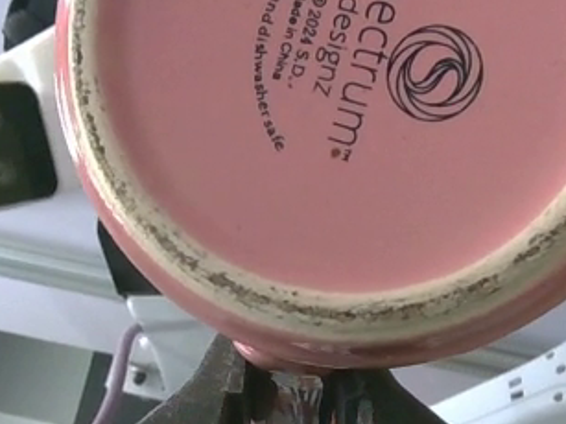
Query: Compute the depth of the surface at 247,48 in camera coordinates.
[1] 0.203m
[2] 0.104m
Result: 2
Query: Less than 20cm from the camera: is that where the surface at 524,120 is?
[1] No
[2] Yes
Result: 2
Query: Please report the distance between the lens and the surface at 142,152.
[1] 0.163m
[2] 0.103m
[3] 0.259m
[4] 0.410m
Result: 2
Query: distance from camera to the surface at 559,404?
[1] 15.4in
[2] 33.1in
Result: 1
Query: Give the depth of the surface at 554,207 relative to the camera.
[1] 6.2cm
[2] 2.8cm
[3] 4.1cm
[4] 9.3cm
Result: 4
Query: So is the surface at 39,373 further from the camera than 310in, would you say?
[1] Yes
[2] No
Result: 2
